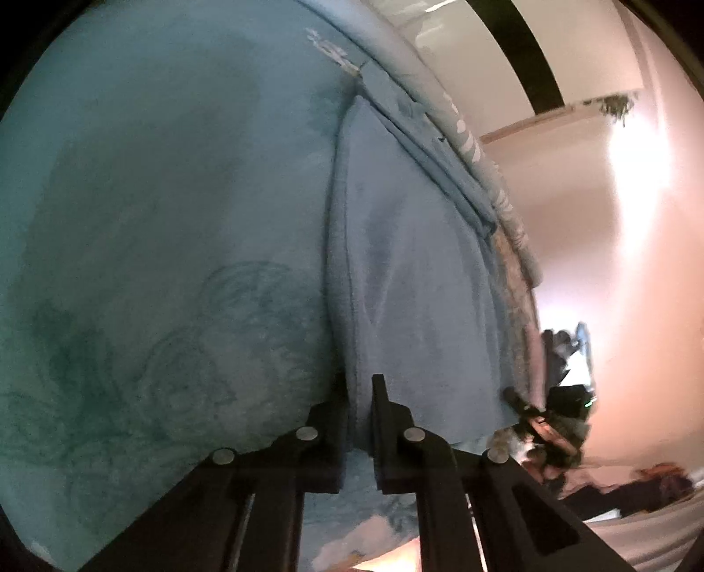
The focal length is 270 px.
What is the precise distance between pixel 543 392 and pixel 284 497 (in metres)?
0.615

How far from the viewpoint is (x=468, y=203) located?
1.083ft

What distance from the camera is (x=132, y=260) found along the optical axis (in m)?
0.066

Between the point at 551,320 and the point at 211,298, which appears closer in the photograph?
the point at 211,298

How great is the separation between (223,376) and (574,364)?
638 millimetres

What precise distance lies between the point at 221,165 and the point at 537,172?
10.421 ft

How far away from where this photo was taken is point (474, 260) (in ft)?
1.009

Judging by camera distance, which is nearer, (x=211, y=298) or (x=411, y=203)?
(x=211, y=298)

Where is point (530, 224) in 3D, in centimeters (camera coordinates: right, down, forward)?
(166.0, -81.2, 211.6)

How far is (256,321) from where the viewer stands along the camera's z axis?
3.91 inches

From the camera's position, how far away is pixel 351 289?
4.92 inches

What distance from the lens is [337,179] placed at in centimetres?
15.6

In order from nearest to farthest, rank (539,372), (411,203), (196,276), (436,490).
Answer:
(436,490) → (196,276) → (411,203) → (539,372)

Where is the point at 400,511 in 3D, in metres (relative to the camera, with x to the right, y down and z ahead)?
(0.028, 0.127, 0.136)

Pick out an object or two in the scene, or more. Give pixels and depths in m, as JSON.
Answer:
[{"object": "light blue garment", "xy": [409, 273], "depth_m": 0.187}, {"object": "blanket", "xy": [154, 220], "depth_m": 0.074}]

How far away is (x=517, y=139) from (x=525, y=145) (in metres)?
0.167

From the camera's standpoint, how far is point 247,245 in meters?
0.104

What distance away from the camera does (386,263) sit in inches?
6.49
